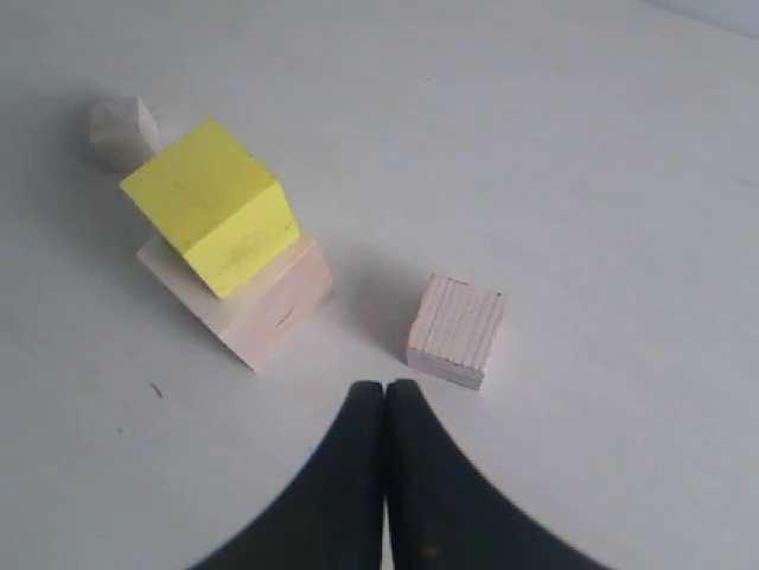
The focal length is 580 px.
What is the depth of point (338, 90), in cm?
50.1
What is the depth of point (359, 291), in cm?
41.8
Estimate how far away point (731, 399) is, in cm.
36.4
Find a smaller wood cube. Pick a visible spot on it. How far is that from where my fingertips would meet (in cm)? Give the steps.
Where the fingertips would meet: at (385, 426), depth ~ 12.0 cm
Smaller wood cube: at (457, 330), depth ~ 34.6 cm
Ahead = object depth - fingertip depth = 34.6 - 12.0 = 22.6 cm
Right of the fingertips ~ 4.5 cm
Down from the fingertips ~ 0.7 cm
Distance = sqrt(ahead**2 + right**2 + down**2) = sqrt(22.6**2 + 4.5**2 + 0.7**2) = 23.1 cm
